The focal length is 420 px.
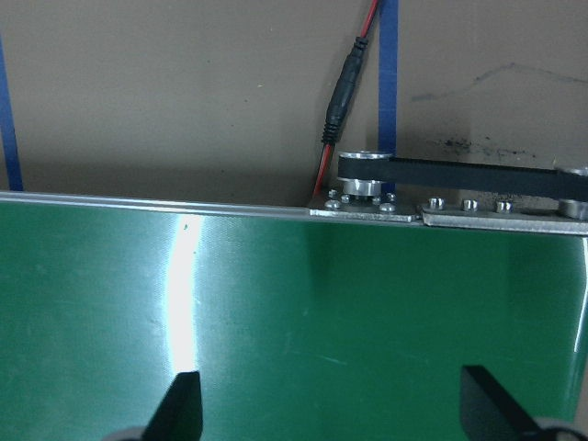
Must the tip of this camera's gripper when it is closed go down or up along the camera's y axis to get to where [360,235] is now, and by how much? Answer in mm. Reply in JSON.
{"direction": "up", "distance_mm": 52}

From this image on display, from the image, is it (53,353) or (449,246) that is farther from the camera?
(53,353)

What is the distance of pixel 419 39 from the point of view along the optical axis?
0.756 ft

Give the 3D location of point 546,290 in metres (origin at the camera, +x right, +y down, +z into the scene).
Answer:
(0.106, 0.031, 0.182)

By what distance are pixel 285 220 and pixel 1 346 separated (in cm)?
17.4

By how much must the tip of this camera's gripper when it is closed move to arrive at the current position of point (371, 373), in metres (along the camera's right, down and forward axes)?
(0.023, 0.014, 0.042)

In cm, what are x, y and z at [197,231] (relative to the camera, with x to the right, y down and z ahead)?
(-4.7, 0.6, 19.8)

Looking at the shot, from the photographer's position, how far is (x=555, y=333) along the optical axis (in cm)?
18.5

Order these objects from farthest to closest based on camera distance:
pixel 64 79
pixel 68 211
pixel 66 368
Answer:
1. pixel 64 79
2. pixel 66 368
3. pixel 68 211

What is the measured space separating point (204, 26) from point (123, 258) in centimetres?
13.8

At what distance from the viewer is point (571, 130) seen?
0.230 m

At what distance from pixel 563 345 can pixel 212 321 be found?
160 millimetres

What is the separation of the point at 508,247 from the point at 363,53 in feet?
0.415

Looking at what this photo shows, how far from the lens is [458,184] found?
0.187 metres

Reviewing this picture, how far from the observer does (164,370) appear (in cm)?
21.7

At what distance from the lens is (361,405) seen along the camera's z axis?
0.206 metres

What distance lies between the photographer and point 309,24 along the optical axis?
23.5 cm

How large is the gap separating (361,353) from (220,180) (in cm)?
13.1

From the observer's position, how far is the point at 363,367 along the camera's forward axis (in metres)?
0.201

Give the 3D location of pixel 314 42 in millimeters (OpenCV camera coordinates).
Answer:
(8, -98, 237)

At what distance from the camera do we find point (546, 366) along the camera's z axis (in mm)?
189

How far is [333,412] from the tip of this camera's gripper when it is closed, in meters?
0.061

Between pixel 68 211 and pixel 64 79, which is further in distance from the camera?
pixel 64 79

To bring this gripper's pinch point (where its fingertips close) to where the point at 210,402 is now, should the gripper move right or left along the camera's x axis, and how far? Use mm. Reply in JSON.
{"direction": "left", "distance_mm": 56}

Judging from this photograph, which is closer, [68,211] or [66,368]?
[68,211]

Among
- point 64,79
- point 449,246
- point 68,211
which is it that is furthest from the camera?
point 64,79
